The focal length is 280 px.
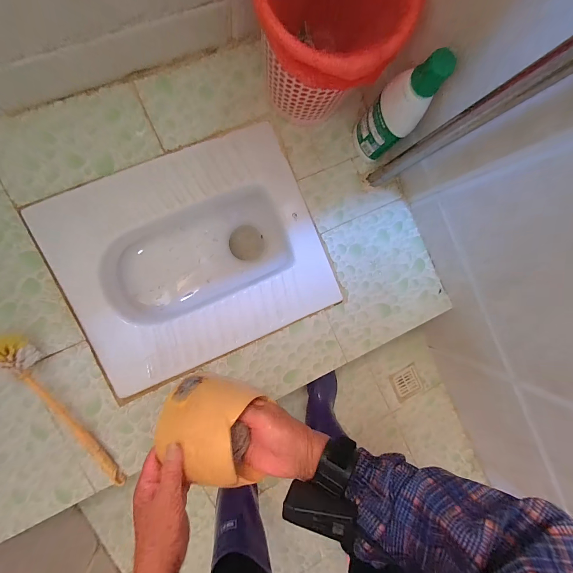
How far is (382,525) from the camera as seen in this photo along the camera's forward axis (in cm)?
25.8

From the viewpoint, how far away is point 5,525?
56.2 cm

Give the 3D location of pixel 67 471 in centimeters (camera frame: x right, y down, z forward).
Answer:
(-44.9, 37.9, 57.1)

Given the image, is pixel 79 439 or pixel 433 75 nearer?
pixel 433 75

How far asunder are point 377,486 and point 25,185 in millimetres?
769

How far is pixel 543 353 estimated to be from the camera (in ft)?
1.659

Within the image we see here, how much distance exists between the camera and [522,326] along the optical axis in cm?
52.1

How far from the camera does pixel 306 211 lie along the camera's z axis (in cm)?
61.4

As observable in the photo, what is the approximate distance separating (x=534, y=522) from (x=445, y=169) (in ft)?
1.619

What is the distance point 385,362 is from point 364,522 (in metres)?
0.629

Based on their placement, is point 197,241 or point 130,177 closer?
point 130,177

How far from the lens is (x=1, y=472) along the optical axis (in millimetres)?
555

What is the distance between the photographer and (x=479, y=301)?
588mm

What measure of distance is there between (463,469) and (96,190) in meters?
1.251

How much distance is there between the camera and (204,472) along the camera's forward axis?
31.2 centimetres

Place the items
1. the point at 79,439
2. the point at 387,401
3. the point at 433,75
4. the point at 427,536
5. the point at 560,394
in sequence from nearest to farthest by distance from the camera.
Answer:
the point at 427,536 → the point at 433,75 → the point at 560,394 → the point at 79,439 → the point at 387,401

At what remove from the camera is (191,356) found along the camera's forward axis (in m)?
0.597

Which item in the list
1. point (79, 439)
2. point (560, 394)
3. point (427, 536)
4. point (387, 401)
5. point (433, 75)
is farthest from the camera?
point (387, 401)

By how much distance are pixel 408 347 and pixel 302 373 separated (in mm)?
399

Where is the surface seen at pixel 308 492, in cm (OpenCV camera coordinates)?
(2.2, 21.3, 28.8)

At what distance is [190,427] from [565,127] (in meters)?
0.562

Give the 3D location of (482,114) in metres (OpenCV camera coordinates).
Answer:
(0.257, -0.226, 0.366)

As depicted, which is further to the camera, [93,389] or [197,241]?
[197,241]
